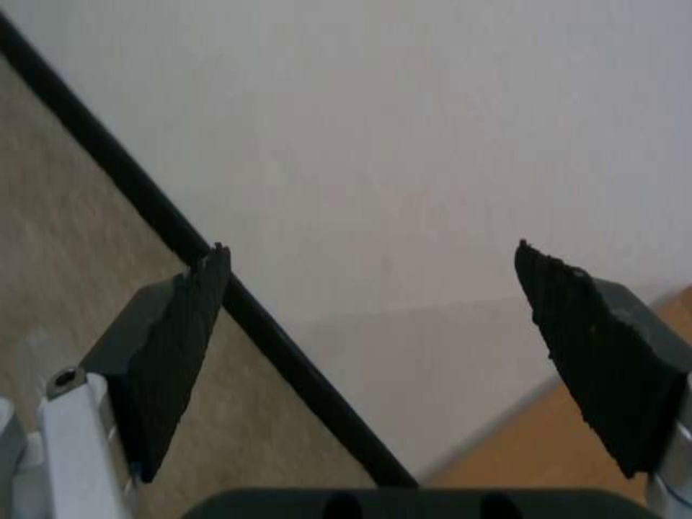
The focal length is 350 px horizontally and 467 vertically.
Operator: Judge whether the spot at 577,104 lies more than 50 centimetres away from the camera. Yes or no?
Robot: No
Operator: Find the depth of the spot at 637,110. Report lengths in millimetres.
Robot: 269 millimetres
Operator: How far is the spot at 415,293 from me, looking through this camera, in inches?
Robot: 16.0 inches
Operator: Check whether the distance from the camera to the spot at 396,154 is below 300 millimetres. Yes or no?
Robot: No
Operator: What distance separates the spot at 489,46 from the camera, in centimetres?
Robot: 29.3 centimetres
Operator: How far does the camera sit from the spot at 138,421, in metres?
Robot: 0.074 metres
